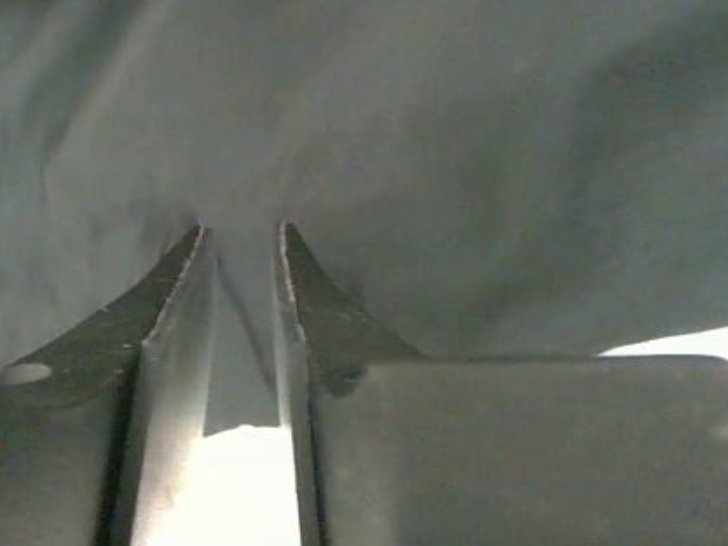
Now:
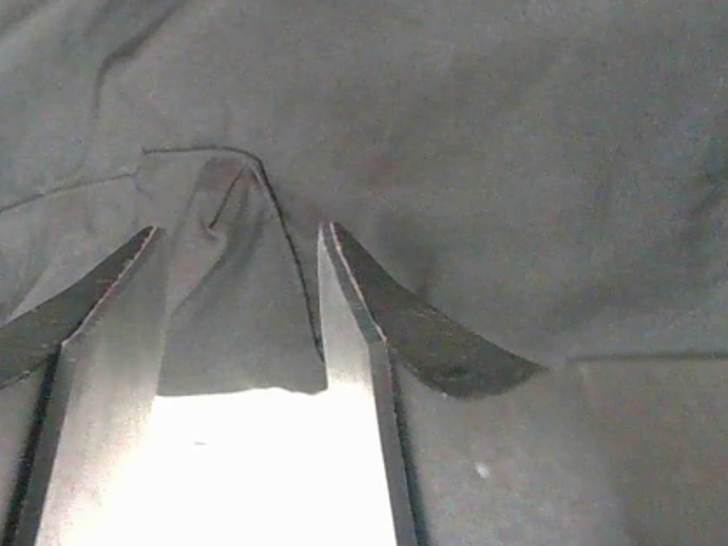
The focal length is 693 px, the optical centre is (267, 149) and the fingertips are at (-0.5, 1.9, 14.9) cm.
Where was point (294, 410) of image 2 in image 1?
[262, 445]
